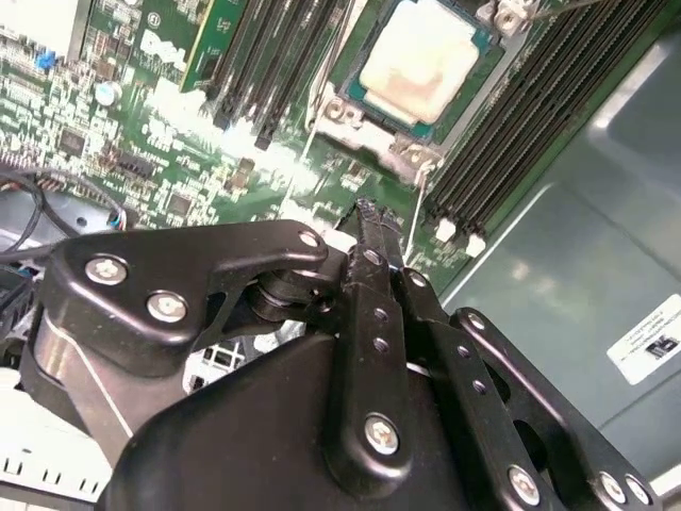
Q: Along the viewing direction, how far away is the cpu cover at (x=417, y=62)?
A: ~186 millimetres
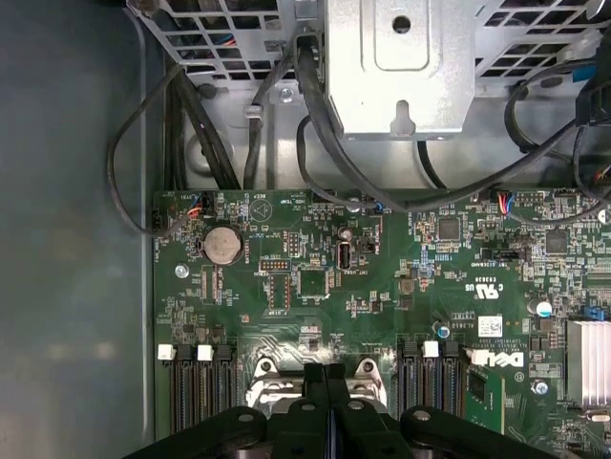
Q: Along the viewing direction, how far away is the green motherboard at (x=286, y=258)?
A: ~207 millimetres
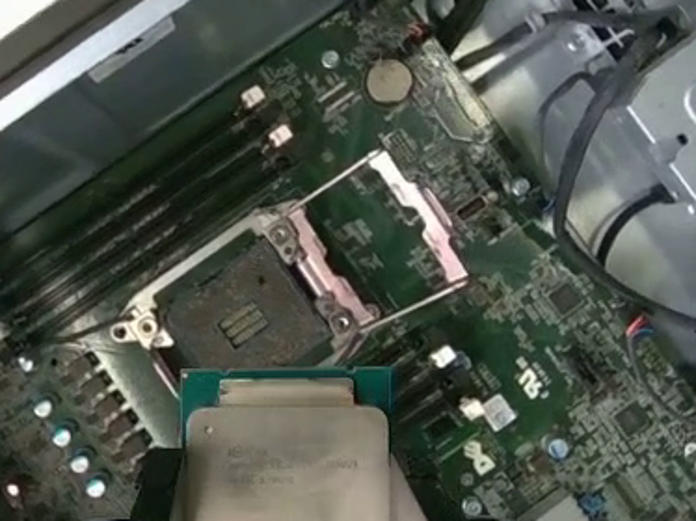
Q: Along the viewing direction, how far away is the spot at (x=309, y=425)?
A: ~161 millimetres
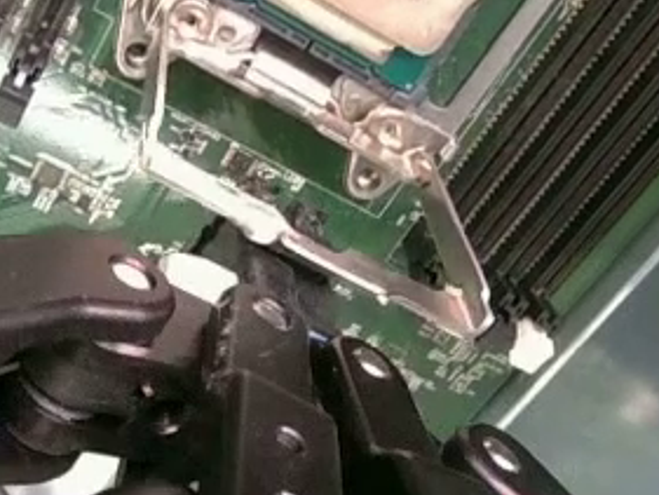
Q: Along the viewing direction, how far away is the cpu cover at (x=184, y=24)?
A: ~177 millimetres
